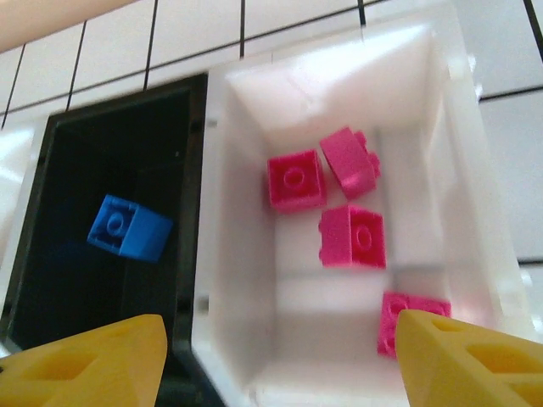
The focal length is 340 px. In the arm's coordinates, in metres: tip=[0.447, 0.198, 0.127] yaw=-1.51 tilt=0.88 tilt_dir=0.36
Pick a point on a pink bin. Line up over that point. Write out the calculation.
Pink bin: at (475, 212)
Where the gripper would land: (344, 332)
Gap right in the image ≈ 0.062 m
Gap up in the image ≈ 0.038 m
Image right, in the arm's axes = (cos(yaw), sin(yaw)) = (cos(-1.51), sin(-1.51)) = (0.061, -0.998)
Image up, in the arm's axes = (-sin(yaw), cos(yaw)) = (0.998, 0.061)
Move = gap right × image right + gap up × image up = 0.062 × (0.061, -0.998) + 0.038 × (0.998, 0.061) = (0.042, -0.060) m
Target = tip + move = (0.447, 0.198) + (0.042, -0.060) = (0.489, 0.138) m
Distance to move = √(0.042² + (-0.060)²) = 0.073 m
Lined up before moving (within 0.02 m)? 0.073 ≥ 0.02, so no
